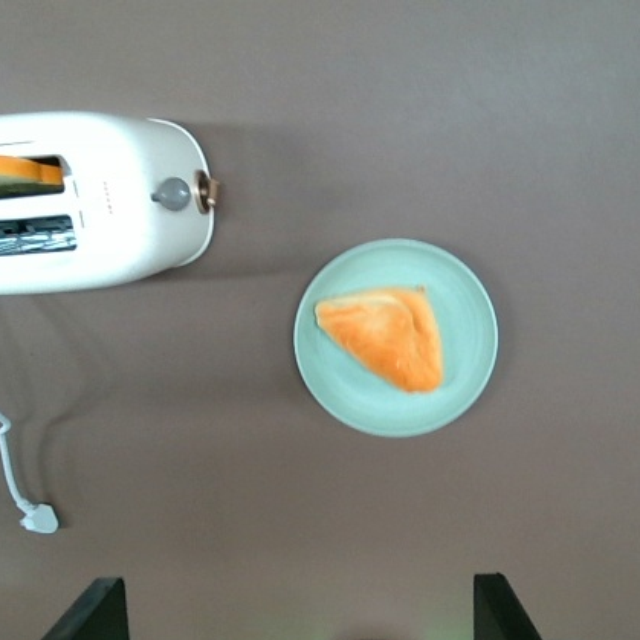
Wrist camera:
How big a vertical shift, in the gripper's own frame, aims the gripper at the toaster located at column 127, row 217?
127 mm up

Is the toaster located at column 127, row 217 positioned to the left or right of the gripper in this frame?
left

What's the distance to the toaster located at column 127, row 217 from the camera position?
roughly 426 mm

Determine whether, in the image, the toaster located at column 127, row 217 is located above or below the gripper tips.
above

